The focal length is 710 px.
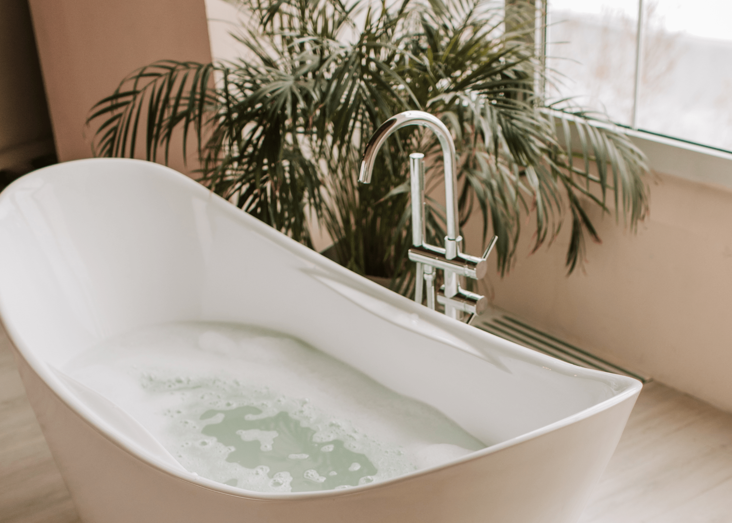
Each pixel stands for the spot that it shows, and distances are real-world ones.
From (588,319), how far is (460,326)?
107 cm

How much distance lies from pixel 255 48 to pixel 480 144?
75 centimetres

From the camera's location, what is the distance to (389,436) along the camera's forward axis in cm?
165

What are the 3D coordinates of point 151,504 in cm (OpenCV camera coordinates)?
(-36, 40, 117)

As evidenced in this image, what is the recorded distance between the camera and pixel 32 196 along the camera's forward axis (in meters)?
2.04

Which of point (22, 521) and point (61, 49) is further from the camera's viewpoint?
point (61, 49)

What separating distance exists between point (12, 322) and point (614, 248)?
1.78 meters

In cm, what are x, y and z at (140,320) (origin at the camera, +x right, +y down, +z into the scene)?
(-70, 18, 221)

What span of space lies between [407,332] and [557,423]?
0.61 metres

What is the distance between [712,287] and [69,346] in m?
1.86

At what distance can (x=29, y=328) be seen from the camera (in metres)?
1.82

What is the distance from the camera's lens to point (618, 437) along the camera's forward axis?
4.00 feet

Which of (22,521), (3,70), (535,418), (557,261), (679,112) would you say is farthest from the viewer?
(3,70)

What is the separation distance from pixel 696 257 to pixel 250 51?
1764mm

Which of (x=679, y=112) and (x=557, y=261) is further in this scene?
(x=557, y=261)

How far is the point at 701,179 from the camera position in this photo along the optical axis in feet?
6.67

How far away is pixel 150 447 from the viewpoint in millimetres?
1315

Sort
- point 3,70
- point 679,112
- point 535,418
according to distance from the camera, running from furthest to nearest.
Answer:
point 3,70 > point 679,112 > point 535,418

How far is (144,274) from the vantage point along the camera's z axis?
2.22 m

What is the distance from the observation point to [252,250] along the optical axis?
2.12 metres

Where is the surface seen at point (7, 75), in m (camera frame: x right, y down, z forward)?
(-1.53, -0.79, 3.02)

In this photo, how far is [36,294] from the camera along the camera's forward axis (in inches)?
75.7

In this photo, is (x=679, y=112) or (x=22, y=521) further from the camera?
(x=679, y=112)
